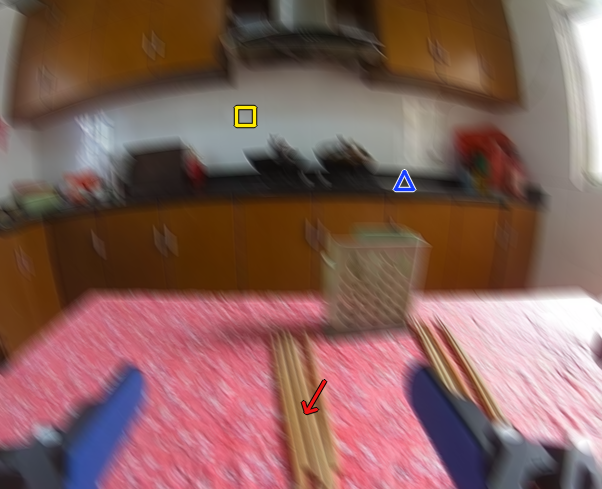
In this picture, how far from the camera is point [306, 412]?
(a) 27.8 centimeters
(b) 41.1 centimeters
a
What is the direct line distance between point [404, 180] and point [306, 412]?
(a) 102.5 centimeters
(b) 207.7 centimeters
b
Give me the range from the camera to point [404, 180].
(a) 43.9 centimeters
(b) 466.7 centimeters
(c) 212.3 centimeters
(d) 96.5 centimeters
c
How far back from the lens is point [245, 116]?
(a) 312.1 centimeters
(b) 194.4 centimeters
b
